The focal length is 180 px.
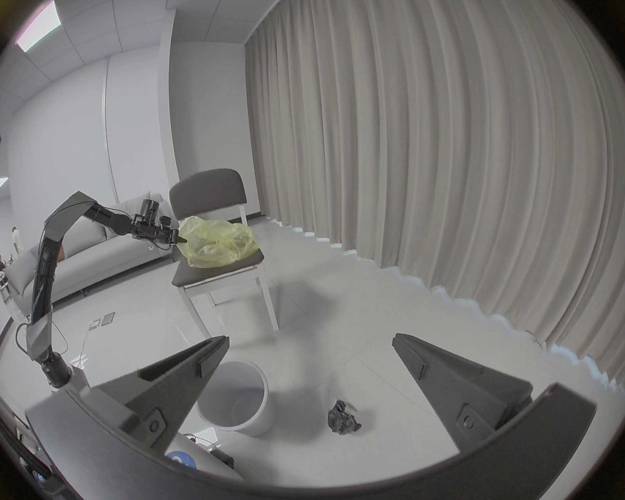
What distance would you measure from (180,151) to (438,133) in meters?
2.841

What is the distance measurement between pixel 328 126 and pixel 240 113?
6.046 ft

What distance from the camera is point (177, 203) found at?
0.739 meters

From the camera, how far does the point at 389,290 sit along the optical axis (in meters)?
1.108

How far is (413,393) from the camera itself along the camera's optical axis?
520mm

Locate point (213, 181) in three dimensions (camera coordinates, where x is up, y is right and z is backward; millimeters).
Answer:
(348, -502, -797)

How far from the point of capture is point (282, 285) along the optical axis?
4.082 feet

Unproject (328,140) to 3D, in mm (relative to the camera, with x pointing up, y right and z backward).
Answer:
(918, 139, -1348)

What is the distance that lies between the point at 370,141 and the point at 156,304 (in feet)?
6.484

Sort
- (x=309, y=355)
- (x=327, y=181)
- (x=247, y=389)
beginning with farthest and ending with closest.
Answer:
(x=327, y=181) → (x=309, y=355) → (x=247, y=389)

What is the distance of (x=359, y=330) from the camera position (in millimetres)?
850

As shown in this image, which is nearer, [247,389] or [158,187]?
[247,389]

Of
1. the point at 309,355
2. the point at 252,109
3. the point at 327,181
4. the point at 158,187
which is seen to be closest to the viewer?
the point at 309,355

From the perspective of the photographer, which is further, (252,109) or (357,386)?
(252,109)

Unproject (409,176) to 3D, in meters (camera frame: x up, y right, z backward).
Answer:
(0.467, 0.619, -1.004)

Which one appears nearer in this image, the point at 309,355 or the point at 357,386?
the point at 357,386

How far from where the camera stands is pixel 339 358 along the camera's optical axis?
28.17 inches

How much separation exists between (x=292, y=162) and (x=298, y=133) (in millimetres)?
329

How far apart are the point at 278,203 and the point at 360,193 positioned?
137.8 cm

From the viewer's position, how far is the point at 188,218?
0.619m

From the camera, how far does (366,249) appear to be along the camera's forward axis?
56.90 inches

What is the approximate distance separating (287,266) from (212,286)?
850 millimetres

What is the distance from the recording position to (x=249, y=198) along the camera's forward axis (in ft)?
8.991
